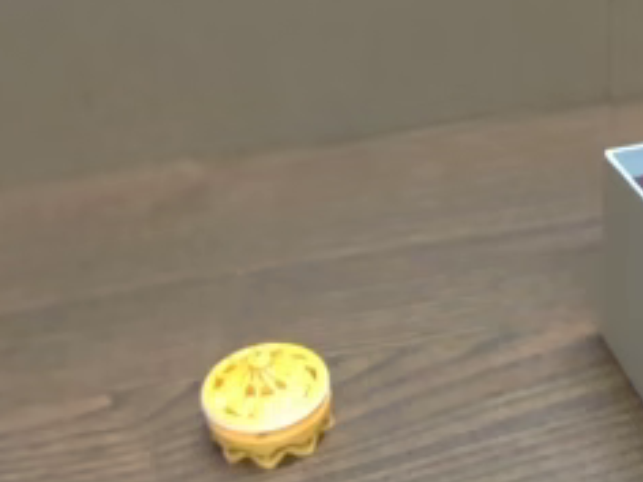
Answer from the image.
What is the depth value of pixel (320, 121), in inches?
23.8
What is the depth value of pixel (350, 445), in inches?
13.9
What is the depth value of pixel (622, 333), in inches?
14.2
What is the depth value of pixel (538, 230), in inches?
18.7
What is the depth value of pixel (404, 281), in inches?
17.7
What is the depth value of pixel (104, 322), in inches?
17.9
